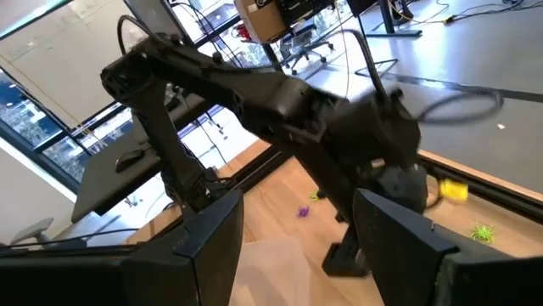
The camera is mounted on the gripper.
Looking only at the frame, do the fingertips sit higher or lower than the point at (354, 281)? In the frame, the fingertips appear higher than the point at (354, 281).
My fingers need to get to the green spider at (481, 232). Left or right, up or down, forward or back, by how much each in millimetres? Go 264 mm right, 174 mm down and 210 mm forward.
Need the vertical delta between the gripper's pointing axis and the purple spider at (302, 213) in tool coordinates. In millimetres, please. Estimate: 247 mm down.
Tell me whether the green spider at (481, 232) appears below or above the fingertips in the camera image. In the camera image, the green spider at (481, 232) is below the fingertips.
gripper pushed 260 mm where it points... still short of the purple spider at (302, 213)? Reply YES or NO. YES
